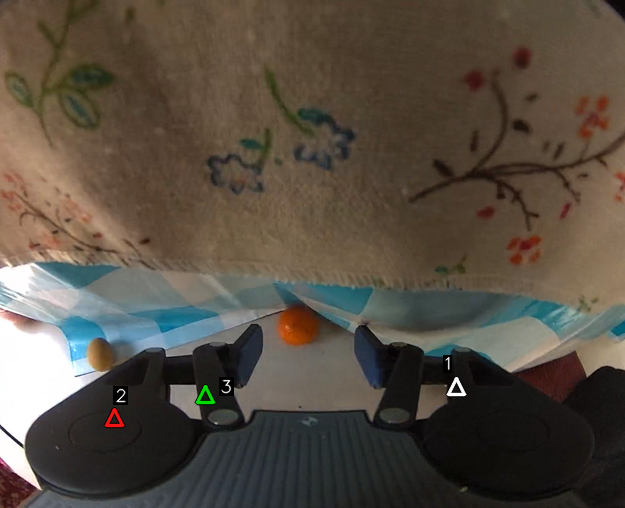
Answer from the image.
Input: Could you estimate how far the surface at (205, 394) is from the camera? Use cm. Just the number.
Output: 6.4
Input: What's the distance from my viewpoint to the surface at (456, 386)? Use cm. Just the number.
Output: 6.5
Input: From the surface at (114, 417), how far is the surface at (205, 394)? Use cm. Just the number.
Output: 2.4
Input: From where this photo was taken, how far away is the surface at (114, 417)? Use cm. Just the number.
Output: 4.7
